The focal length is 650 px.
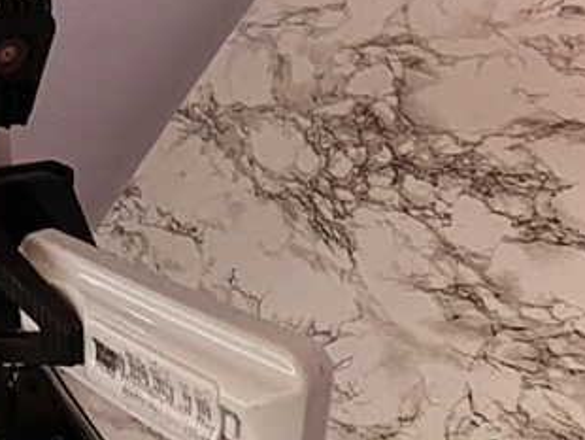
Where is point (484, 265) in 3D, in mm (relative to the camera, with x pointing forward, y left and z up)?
(491, -148, -36)

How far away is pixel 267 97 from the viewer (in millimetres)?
728

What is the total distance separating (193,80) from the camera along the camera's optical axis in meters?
0.893

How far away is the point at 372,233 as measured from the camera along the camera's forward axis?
1.857 feet

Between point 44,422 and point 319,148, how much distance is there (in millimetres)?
419

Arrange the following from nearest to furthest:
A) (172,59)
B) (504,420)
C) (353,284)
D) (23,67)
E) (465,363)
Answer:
(23,67) < (504,420) < (465,363) < (353,284) < (172,59)

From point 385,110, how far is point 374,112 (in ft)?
0.040

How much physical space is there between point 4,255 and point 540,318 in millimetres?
372

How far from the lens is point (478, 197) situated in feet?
1.702

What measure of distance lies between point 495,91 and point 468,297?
18.9 cm

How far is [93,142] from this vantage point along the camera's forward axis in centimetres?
83.0

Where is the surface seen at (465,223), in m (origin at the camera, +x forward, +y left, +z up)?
(0.517, -0.140, -0.004)

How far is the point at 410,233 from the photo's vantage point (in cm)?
54.2

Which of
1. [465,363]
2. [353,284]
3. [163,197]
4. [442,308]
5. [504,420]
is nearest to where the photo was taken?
[504,420]

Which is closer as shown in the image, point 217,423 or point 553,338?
point 217,423

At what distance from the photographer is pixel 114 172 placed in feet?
2.831

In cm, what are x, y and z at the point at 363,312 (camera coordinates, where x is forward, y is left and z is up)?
(53.6, -5.9, -7.7)

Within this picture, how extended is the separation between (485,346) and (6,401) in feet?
1.567

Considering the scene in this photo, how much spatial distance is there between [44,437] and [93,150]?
1.249ft

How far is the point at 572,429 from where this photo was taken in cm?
39.8

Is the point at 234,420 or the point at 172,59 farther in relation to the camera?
the point at 172,59

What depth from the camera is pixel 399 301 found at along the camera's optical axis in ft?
1.710

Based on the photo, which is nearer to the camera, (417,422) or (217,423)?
(217,423)
